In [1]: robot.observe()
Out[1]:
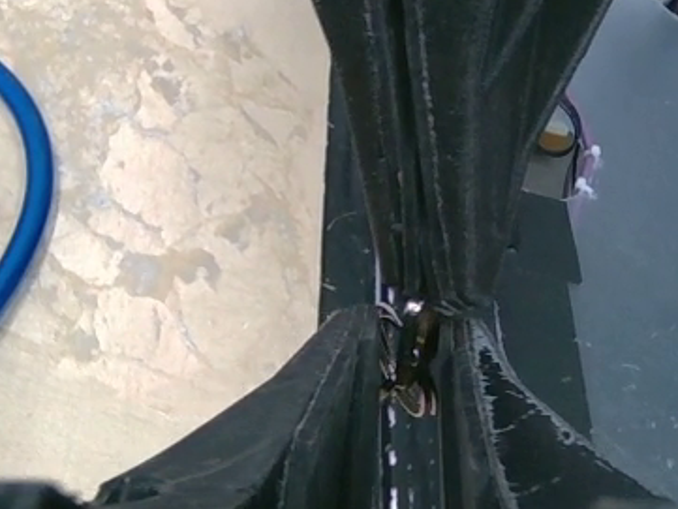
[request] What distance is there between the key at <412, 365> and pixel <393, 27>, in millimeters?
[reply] about 55 mm
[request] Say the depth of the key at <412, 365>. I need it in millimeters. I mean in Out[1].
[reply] about 133 mm
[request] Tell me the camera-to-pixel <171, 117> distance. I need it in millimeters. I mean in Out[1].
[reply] about 462 mm
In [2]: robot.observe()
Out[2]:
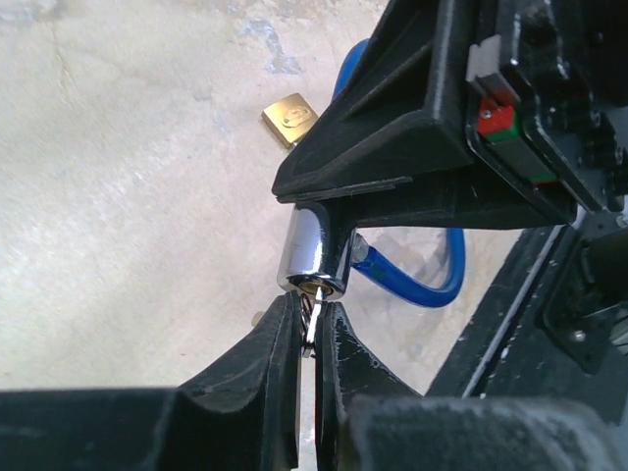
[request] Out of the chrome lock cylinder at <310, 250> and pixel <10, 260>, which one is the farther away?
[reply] pixel <10, 260>
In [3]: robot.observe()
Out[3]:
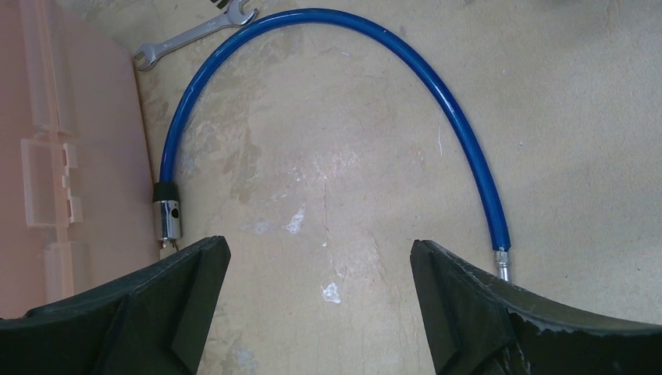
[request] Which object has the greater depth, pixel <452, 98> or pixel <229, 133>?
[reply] pixel <229, 133>
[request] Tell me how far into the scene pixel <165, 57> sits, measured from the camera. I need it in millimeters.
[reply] about 394 mm
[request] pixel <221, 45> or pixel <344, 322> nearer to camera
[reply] pixel <344, 322>
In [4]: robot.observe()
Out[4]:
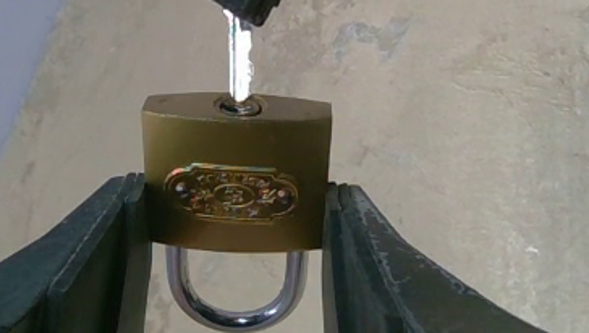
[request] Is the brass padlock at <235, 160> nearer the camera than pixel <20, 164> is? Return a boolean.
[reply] true
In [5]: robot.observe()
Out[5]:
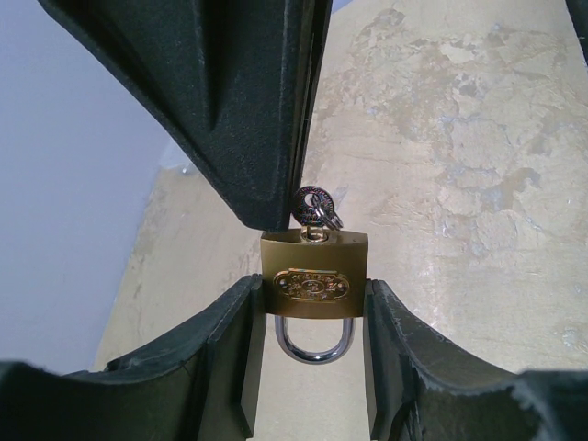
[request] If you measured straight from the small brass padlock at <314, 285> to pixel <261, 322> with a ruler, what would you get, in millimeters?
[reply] about 21 mm
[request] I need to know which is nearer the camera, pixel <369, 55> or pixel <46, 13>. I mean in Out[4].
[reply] pixel <369, 55>
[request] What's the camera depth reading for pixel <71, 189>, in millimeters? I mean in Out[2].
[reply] about 245 mm
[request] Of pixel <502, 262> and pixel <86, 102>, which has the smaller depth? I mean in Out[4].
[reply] pixel <502, 262>
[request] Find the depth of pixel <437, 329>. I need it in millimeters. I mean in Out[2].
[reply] about 309 mm
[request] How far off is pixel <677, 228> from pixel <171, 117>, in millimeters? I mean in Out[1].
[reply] about 343 mm
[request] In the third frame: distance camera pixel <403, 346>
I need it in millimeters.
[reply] about 261 mm
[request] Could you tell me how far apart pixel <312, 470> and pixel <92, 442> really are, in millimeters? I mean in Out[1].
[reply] about 288 mm
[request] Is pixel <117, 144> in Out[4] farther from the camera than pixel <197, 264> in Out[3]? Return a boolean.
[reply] true
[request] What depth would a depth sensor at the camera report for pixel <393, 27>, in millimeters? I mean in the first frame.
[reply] about 111 mm
